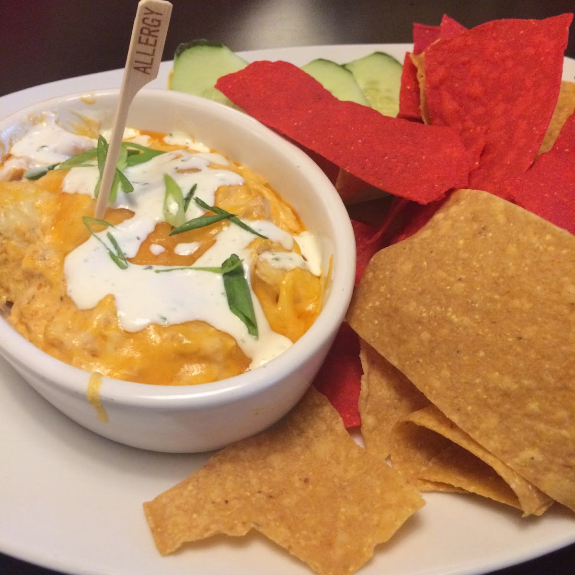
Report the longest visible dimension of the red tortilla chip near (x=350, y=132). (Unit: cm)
Around 9.6 centimeters
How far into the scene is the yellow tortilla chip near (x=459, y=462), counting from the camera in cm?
Around 29.3 centimeters
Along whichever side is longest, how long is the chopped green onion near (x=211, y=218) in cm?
Around 3.1 centimeters
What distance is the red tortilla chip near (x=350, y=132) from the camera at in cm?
Around 32.7 centimeters
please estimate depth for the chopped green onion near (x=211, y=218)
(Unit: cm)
Around 30.3 centimeters
